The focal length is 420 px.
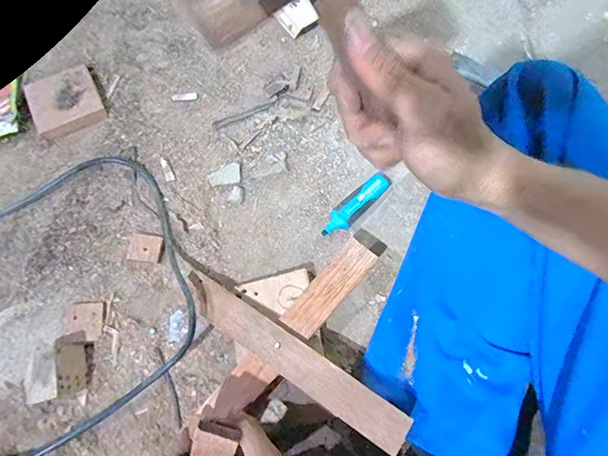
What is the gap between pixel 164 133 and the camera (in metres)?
0.525

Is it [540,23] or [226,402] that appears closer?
[226,402]

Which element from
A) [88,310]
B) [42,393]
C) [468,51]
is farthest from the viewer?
[468,51]

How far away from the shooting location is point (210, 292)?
1.461ft

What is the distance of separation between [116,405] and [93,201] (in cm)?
23.5

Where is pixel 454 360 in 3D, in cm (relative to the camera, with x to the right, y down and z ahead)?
(14.2, 12.5, 40.0)

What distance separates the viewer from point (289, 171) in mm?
510

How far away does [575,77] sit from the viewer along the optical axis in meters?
0.410

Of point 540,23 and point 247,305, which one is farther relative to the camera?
point 540,23

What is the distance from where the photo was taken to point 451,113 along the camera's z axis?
21.9 cm

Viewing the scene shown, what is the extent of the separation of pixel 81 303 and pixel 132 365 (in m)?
0.090

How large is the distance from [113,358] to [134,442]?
0.087 meters

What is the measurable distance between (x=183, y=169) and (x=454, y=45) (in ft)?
1.324

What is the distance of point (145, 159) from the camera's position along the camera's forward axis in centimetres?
51.5

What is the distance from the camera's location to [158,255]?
473mm

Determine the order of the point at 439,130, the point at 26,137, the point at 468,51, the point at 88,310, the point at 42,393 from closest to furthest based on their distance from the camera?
the point at 439,130 < the point at 42,393 < the point at 88,310 < the point at 26,137 < the point at 468,51

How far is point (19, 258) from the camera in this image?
47.9cm

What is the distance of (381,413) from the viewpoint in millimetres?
379

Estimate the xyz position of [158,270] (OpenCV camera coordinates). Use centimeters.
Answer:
(-16.2, 4.7, 47.2)

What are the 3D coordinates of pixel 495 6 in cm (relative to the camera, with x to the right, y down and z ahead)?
(27.6, -32.0, 61.1)

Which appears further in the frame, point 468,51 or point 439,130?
point 468,51

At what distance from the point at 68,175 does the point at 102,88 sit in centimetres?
12.3

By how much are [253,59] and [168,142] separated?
0.517 feet
